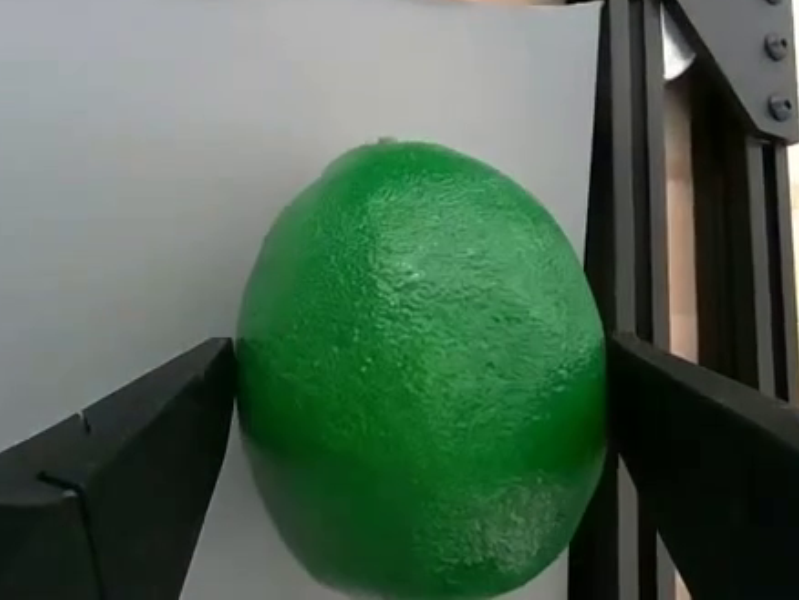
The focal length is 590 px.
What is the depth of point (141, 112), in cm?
15.1
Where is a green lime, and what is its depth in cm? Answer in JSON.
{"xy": [416, 372], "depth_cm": 8.5}
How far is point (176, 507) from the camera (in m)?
0.081
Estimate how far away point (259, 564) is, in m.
0.139
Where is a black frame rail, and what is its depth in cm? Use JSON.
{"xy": [710, 217], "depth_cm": 20.8}
